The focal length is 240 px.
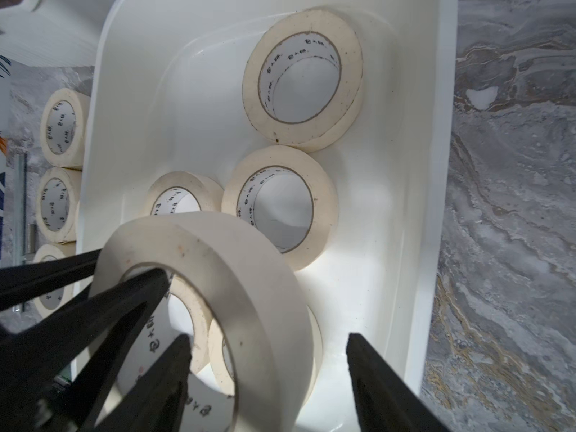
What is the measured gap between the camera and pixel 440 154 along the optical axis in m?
0.145

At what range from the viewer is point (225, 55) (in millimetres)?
293

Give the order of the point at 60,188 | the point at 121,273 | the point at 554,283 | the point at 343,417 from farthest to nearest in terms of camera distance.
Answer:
the point at 60,188
the point at 343,417
the point at 554,283
the point at 121,273

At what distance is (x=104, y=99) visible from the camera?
0.260 m

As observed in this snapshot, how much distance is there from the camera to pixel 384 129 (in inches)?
9.27

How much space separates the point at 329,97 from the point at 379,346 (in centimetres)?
23.4

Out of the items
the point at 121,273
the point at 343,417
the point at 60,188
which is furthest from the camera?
the point at 60,188

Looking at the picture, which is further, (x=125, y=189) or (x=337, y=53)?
(x=125, y=189)

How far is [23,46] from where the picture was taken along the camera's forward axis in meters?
0.323

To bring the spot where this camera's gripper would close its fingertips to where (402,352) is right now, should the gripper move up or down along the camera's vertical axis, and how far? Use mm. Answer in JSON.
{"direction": "down", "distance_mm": 29}

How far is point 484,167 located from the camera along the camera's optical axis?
0.217m

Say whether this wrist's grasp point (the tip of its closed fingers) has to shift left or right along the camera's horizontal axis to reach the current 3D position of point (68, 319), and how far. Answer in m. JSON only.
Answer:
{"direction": "left", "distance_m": 0.077}

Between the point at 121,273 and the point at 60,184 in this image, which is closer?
the point at 121,273

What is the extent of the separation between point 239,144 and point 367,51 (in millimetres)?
160

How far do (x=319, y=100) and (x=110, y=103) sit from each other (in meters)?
0.240

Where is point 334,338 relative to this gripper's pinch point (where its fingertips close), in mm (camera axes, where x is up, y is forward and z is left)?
(-66, 155, -52)

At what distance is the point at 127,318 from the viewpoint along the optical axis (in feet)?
0.390

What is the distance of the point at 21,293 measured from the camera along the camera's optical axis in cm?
9.9

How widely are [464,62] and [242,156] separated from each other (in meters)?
0.227

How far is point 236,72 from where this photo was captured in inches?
11.35

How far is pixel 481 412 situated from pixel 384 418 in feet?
0.726

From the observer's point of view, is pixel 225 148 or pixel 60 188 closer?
pixel 225 148

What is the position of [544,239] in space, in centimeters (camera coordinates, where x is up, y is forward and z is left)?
(-1.7, 20.5, -20.0)

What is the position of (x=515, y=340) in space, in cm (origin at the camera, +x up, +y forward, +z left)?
(-9.3, 21.0, -18.2)

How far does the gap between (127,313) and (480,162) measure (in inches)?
10.86

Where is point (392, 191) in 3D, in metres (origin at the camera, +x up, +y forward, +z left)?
(0.021, 0.231, -0.095)

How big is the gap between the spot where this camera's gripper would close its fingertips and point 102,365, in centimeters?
8.5
